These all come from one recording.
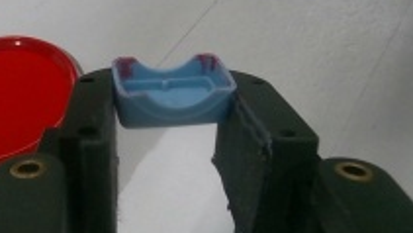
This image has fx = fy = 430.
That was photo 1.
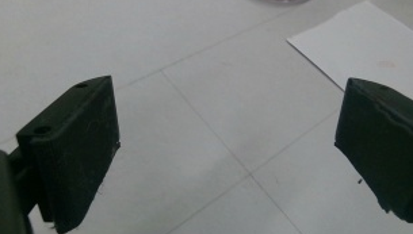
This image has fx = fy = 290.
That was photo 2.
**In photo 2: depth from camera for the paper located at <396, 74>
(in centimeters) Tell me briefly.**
The camera is 22 centimeters from the paper located at <396, 74>.

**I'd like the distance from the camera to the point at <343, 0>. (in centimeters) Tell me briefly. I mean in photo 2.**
About 27 centimeters.

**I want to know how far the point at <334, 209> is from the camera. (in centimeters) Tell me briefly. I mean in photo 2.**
15 centimeters or so.

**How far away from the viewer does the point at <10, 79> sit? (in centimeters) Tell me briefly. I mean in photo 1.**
About 19 centimeters.

